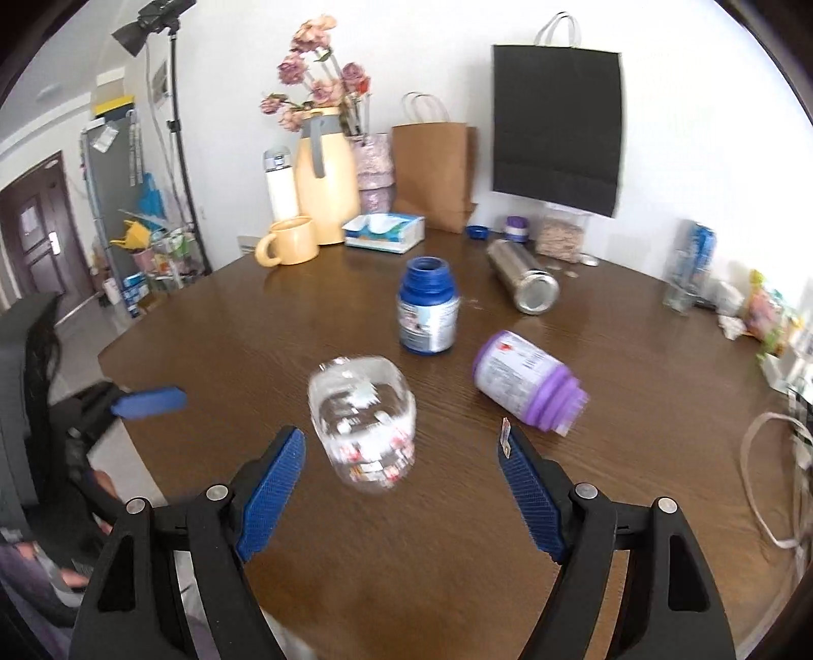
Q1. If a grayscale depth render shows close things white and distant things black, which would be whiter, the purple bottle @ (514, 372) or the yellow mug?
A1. The purple bottle

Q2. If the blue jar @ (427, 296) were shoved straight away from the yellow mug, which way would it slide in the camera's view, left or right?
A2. Right

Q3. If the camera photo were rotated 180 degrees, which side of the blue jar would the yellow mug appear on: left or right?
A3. Right

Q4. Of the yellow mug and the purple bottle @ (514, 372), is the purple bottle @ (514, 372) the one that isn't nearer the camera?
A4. No

